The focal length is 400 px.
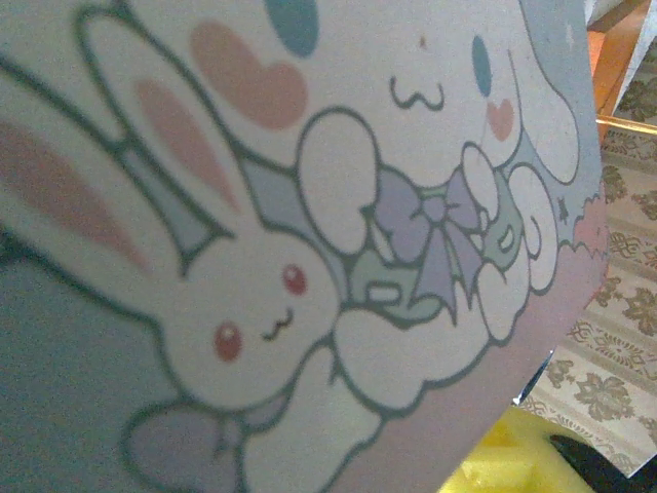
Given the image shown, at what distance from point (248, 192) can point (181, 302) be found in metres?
0.01

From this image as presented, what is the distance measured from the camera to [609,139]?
2.013 feet

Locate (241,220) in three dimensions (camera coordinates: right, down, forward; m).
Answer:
(-0.010, -0.003, 0.046)

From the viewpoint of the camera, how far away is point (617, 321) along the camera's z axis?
0.57 meters

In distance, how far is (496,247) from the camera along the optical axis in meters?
0.07

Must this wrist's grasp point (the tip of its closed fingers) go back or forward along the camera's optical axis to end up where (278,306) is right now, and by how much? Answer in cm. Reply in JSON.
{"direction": "back", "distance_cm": 4.6}

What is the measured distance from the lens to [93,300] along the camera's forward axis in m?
0.04

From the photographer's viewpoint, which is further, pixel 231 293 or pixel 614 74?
pixel 614 74

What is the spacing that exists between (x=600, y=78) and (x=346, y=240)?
460 mm

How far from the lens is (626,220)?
23.02 inches

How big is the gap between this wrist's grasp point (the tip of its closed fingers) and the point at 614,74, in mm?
494

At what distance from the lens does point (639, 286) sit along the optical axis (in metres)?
0.56

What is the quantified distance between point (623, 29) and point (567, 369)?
45.5 centimetres

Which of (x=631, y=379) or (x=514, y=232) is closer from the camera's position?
(x=514, y=232)

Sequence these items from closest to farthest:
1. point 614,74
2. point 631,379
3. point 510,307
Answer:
point 510,307, point 614,74, point 631,379

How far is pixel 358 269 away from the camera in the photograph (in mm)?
54

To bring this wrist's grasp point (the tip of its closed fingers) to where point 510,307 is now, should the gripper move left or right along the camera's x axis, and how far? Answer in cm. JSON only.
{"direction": "right", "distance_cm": 3.0}

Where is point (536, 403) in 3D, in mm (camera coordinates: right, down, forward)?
(316, 241, 614)

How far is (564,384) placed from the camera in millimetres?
597

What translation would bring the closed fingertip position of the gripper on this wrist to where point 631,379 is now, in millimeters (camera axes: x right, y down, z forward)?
(415, 150, 457)

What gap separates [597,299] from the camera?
0.59 m

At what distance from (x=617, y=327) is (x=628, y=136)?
0.943 feet

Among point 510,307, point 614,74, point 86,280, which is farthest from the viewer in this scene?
point 614,74

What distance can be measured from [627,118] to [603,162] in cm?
7.3

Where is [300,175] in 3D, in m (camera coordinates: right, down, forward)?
(-0.004, -0.009, 0.050)
